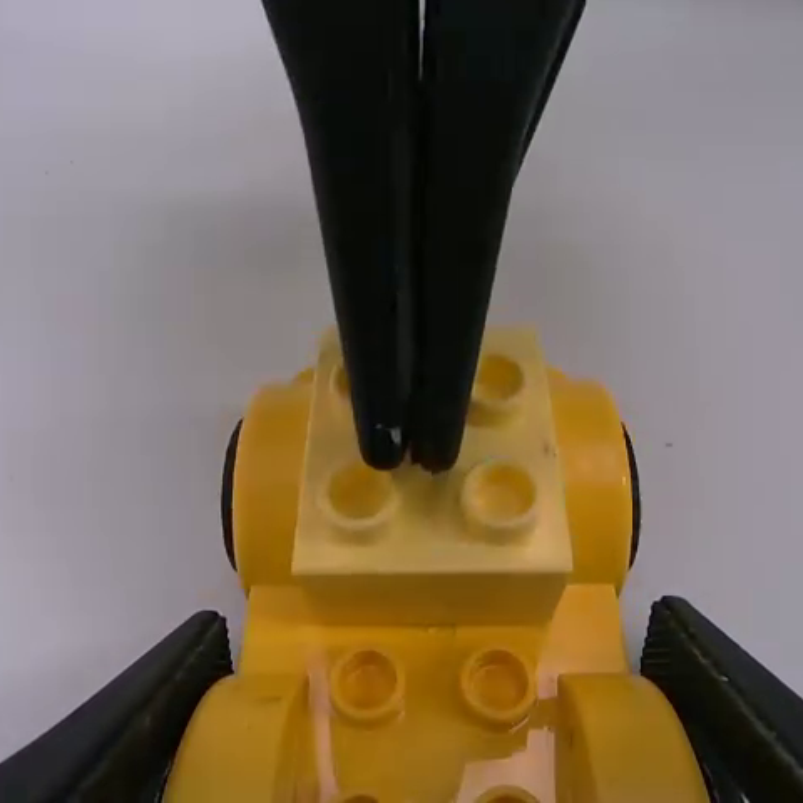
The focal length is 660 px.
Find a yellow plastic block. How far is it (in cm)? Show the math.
Position in the image: (465, 544)
Opposite edges: (303, 476), (559, 476)
Apparent span = 559 - 303 = 256 px
True span ≈ 3.2 cm
Distance = focal length * true span / apparent span = 660 * 3.2 / 256 = 8.2 cm
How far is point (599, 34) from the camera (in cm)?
24.6
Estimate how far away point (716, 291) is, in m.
0.159
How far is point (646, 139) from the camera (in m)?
0.201
